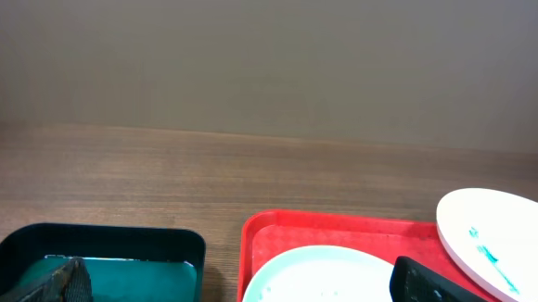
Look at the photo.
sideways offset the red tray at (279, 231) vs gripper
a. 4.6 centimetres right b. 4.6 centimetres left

a.

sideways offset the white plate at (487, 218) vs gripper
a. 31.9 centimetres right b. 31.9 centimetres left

a.

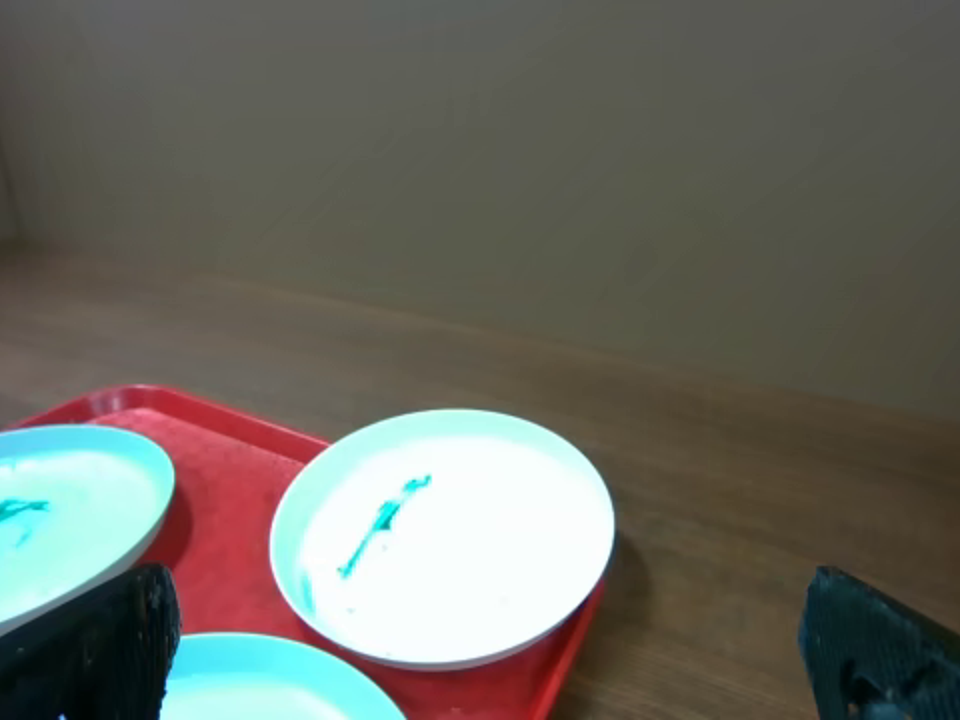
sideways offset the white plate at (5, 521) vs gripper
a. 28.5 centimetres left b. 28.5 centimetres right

a.

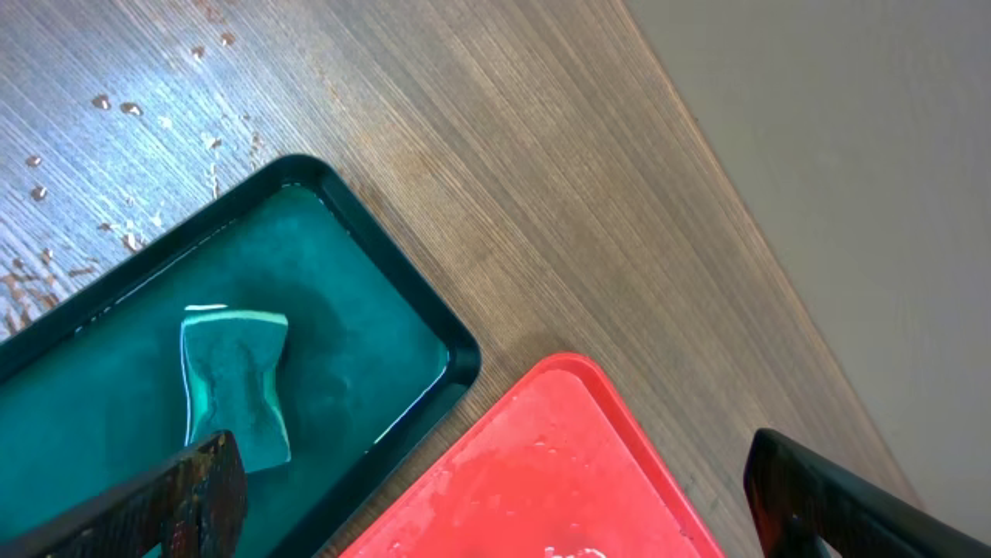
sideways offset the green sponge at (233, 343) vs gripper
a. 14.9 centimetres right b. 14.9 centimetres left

b.

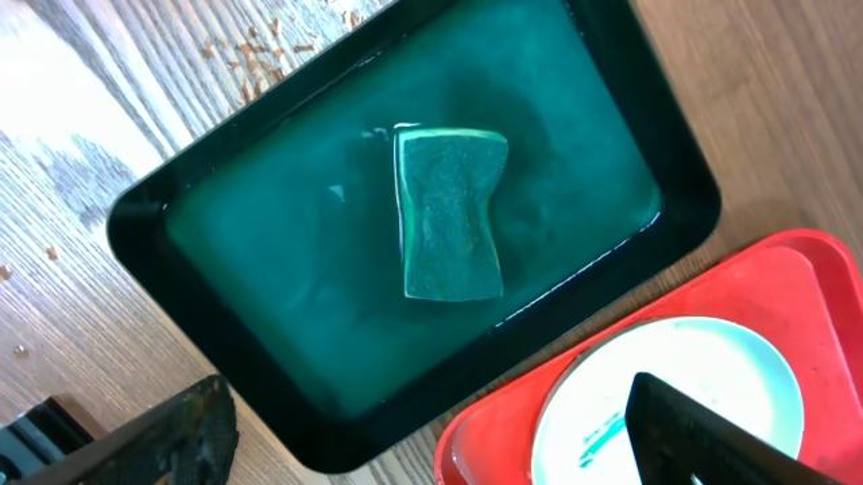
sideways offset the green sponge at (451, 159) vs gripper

1.0 centimetres right

